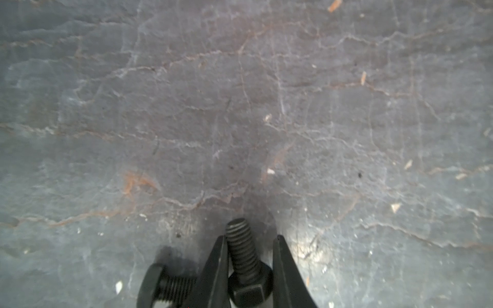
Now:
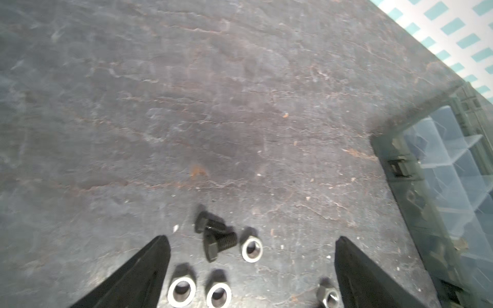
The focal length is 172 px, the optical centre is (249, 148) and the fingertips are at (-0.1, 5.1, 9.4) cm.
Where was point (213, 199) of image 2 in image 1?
[178, 232]
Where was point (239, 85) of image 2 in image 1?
out of view
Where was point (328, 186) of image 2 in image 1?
[453, 174]
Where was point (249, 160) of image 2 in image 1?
[244, 143]
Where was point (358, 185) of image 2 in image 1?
out of view
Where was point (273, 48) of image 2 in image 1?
out of view
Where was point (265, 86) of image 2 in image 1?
out of view
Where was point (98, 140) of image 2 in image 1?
out of view
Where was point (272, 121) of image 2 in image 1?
[297, 30]
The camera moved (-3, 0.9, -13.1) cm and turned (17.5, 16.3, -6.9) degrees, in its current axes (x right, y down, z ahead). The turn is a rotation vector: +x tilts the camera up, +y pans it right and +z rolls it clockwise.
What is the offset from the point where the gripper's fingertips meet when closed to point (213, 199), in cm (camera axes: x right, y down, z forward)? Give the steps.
Same point in image 1: (178, 232)
Lens distortion: small
Corrected for the turn = (178, 232) rotated by (-17.5, -16.3, 6.9) degrees = (59, 325)
Disparity in x = 59 - 213 = -154 px
Pixels from centre = 59 - 249 = -190 px
Depth = (focal length * move right - pixels from centre * move ahead) / disparity = (172 * (-3) - (-190) * (-13.1)) / (-154) = (-516 - 2489) / (-154) = -3005 / (-154) = 19.5 cm
Right of the camera ≈ -4.1 cm
Down from the camera ≈ 5.3 cm
Offset = (right, down, depth) - fingertips = (-4.1, 5.3, 19.5) - (-0.1, 5.1, 9.4) = (-4.0, 0.2, 10.1) cm
Between the fingers? no
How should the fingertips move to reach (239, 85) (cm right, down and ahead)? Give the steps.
Same point in image 1: out of view, so can't triangulate
Depth ≈ 23.3 cm
Right of the camera ≈ -1.3 cm
Down from the camera ≈ -8.0 cm
Offset = (right, down, depth) - fingertips = (-1.3, -8.0, 23.3) - (-0.1, 5.1, 9.4) = (-1.2, -13.1, 13.9) cm
Between the fingers? no
